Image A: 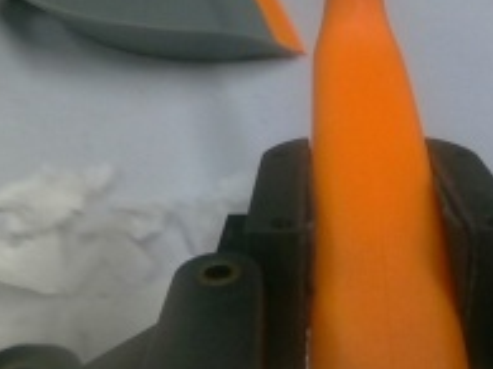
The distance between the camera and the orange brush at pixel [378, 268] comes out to 8.0cm.
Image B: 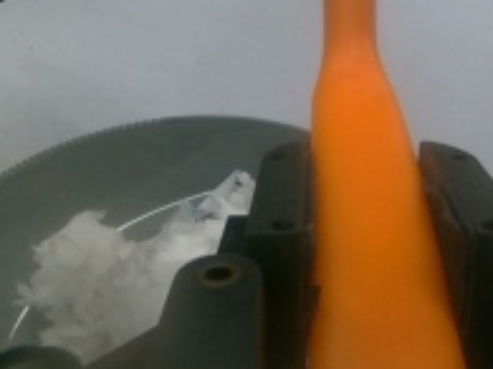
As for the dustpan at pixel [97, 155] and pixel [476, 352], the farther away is the dustpan at pixel [97, 155].
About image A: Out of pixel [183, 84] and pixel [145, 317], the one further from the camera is pixel [183, 84].
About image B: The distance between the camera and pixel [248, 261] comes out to 7.5cm.
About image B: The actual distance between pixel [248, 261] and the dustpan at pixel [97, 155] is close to 16.0cm.
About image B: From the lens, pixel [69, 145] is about 22.3cm away.
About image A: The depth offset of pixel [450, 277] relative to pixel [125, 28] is -20.0cm.
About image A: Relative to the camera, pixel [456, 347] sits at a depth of 7.4cm.
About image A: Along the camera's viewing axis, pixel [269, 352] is 8.2cm out.
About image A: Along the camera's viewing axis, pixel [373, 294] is 7.8cm out.
